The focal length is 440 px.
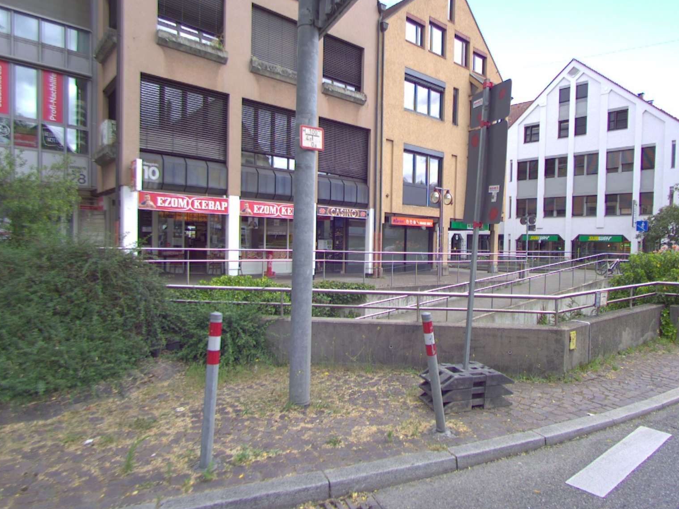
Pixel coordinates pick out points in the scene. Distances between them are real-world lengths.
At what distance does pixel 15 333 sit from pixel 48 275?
0.69 m

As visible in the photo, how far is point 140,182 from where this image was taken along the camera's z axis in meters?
14.0

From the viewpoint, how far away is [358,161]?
64.0ft

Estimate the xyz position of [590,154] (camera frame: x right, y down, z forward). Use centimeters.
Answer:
(2071, -789, 3552)

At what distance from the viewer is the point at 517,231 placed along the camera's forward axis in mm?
40260

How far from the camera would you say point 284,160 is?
1806 cm

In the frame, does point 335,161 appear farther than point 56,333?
Yes

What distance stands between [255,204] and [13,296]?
11714mm

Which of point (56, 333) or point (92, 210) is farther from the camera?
point (92, 210)

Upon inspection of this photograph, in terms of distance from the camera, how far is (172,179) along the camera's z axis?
1452 centimetres

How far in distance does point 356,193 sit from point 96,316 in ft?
50.0

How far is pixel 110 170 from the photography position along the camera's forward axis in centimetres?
1486

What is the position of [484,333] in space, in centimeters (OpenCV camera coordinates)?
(459, 241, 1382)

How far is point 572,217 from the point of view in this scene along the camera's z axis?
36.6 m

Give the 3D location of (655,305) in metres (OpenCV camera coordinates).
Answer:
(5.01, 0.77, 6.79)

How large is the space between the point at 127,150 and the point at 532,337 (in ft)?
45.0

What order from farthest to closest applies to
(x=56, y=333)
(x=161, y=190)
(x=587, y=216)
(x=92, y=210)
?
(x=587, y=216) → (x=92, y=210) → (x=161, y=190) → (x=56, y=333)

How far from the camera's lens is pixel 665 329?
7091 mm

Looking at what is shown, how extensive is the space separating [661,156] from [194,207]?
111 ft

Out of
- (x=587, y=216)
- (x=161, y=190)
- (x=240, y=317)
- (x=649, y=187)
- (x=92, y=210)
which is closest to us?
(x=240, y=317)

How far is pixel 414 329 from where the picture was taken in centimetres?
1270

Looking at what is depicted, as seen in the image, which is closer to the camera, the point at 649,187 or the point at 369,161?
the point at 369,161

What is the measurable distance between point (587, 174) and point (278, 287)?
105ft
